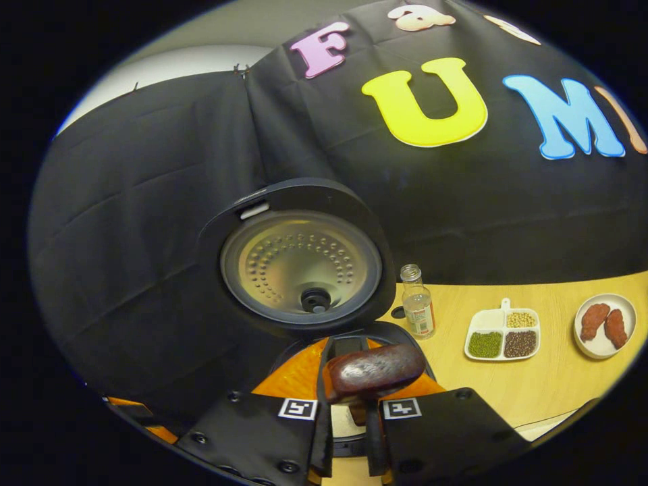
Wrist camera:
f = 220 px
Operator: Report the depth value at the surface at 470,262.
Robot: 0.540 m
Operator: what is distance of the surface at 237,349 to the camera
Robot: 0.861 m
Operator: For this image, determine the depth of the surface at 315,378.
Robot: 0.087 m
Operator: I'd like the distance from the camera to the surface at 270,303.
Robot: 0.271 m
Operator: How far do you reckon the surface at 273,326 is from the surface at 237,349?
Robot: 0.808 m
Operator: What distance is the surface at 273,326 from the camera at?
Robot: 0.278 m
